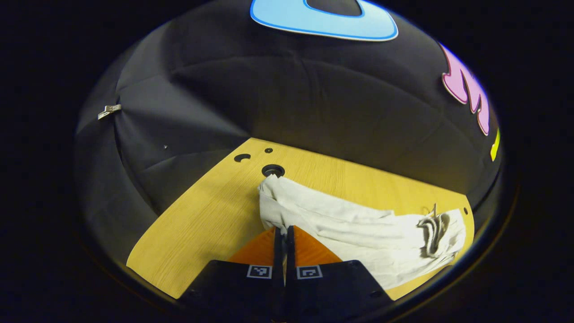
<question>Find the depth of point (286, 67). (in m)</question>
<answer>0.216 metres</answer>
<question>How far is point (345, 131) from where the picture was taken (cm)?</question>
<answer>30.2 centimetres</answer>
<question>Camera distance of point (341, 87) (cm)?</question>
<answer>22.0 centimetres</answer>
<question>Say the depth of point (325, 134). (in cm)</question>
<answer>33.1 centimetres</answer>
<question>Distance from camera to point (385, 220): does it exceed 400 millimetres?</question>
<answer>No</answer>
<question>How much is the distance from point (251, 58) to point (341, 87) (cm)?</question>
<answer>19.0 centimetres</answer>
